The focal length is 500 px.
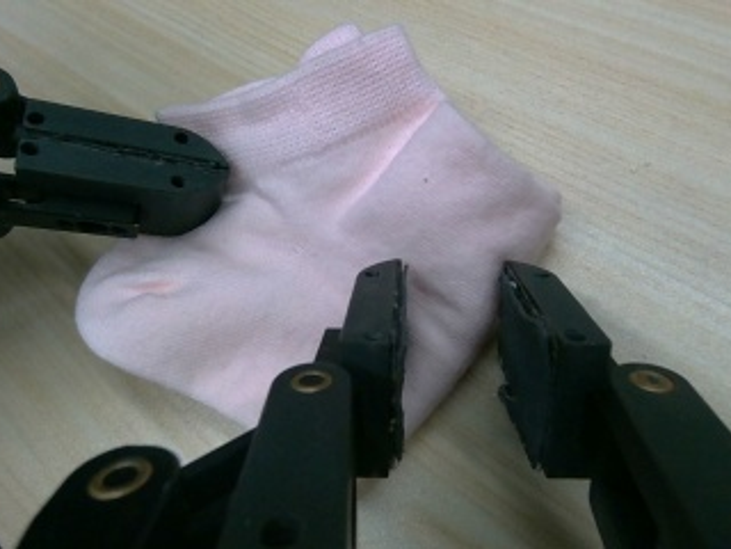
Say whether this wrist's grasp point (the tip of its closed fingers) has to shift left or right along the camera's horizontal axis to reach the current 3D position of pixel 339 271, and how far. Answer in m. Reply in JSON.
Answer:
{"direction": "left", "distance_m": 0.024}

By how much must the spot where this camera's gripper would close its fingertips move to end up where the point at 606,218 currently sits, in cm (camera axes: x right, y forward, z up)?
(3.8, 0.2, 2.0)

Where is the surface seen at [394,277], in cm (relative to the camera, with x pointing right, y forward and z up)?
(0.5, 8.5, -0.1)

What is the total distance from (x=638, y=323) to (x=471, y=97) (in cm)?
7.4

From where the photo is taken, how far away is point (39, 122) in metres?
0.110

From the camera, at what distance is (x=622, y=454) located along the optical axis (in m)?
0.058

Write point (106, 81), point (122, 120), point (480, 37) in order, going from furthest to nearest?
point (106, 81), point (480, 37), point (122, 120)

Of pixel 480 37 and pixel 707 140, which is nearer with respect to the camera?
pixel 707 140

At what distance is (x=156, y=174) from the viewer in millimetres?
112

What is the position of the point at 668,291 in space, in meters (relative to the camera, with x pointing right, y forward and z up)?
(0.067, 0.104, -0.004)

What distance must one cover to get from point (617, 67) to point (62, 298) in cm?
16.6

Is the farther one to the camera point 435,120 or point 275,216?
point 275,216

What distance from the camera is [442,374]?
0.093 m

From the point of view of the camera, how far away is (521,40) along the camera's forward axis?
5.41 inches

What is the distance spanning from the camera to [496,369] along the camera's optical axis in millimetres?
105

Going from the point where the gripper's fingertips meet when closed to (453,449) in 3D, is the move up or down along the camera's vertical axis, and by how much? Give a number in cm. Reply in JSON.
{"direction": "down", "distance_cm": 3.1}

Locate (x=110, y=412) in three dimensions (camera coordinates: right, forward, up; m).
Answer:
(-0.064, 0.131, -0.035)

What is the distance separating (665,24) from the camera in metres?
0.126

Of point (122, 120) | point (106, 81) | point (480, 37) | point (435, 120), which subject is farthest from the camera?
point (106, 81)

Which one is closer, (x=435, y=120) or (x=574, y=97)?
(x=435, y=120)

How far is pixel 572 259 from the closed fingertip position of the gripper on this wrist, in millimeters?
31

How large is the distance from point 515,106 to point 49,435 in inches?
5.85

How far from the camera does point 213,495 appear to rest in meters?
0.057

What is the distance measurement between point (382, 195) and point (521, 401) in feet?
0.148

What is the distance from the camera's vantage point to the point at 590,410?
6.7 centimetres

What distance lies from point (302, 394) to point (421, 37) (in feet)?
0.402
